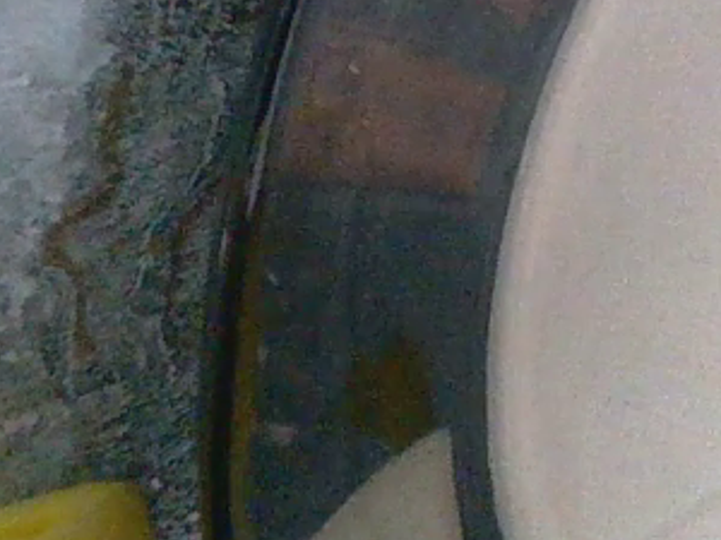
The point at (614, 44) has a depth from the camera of 10 cm.
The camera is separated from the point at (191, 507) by 10 cm.
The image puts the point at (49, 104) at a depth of 8 cm.
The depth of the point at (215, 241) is 10 cm.
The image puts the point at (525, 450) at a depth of 11 cm.
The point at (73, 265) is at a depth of 9 cm.
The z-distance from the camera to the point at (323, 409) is 8 cm.
